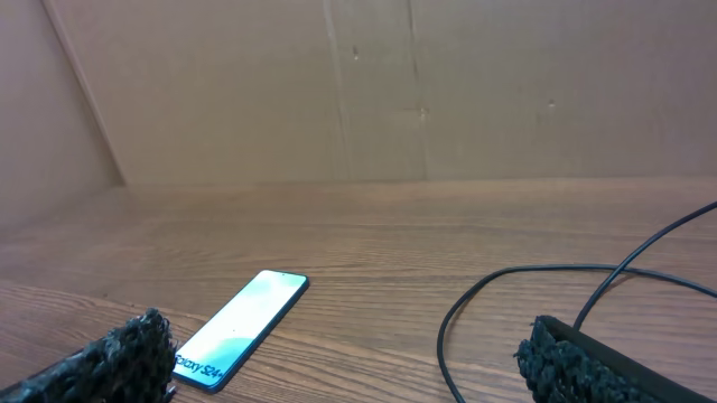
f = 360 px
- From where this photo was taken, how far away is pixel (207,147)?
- Depth: 0.812 m.
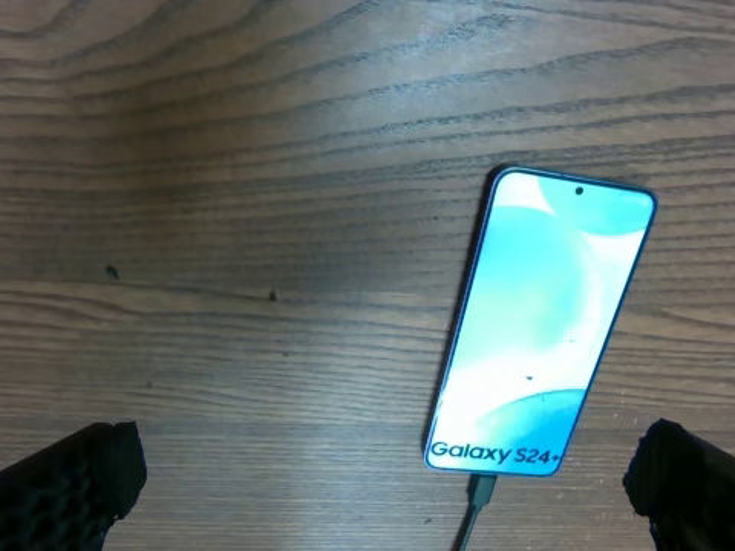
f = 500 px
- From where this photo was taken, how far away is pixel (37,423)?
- Depth: 0.237 m.
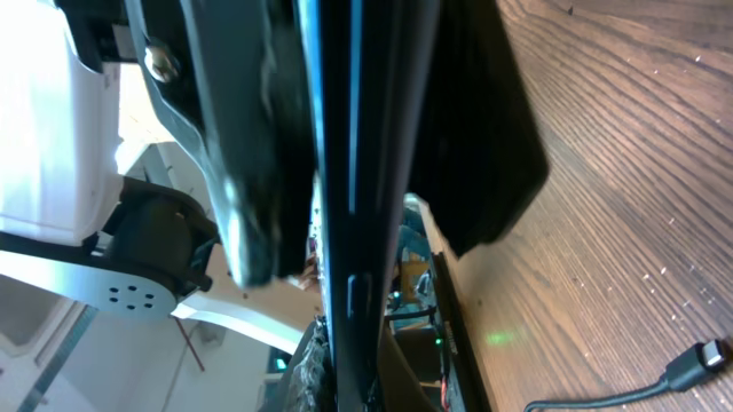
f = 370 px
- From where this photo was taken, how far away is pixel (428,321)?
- Depth: 0.510 m.
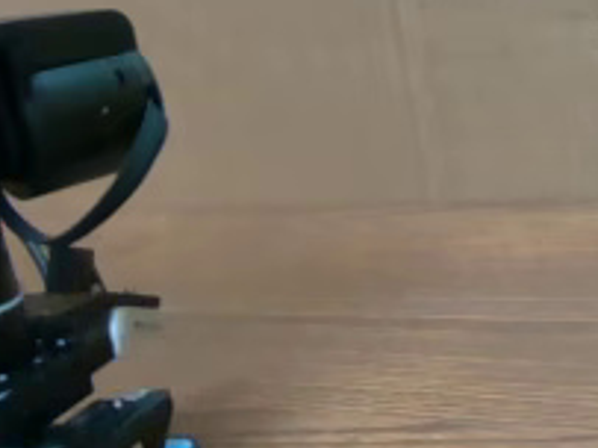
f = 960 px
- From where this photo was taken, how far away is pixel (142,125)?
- Depth: 0.397 m.
